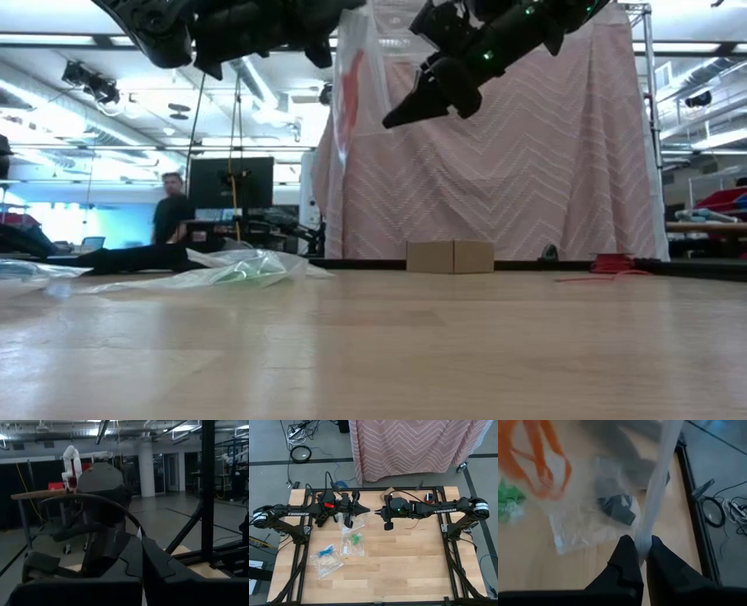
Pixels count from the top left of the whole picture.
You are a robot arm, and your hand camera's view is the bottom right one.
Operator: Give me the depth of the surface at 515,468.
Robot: 31.4 centimetres
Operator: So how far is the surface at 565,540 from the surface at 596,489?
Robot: 11.3 centimetres
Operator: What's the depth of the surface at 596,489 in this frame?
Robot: 36.8 centimetres
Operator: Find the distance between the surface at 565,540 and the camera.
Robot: 29.5 centimetres
